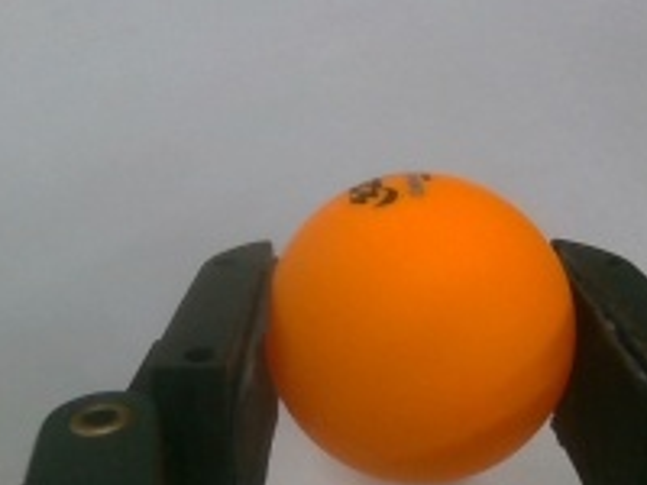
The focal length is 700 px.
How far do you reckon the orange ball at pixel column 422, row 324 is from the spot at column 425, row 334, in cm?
0.1 centimetres.

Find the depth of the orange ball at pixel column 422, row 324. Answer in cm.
6.6 centimetres.

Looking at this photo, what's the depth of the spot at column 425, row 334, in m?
0.066 metres.

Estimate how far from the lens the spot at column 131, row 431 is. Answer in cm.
6.5 centimetres.

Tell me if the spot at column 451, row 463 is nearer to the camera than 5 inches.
Yes.

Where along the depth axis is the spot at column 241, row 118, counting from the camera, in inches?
11.1 inches.

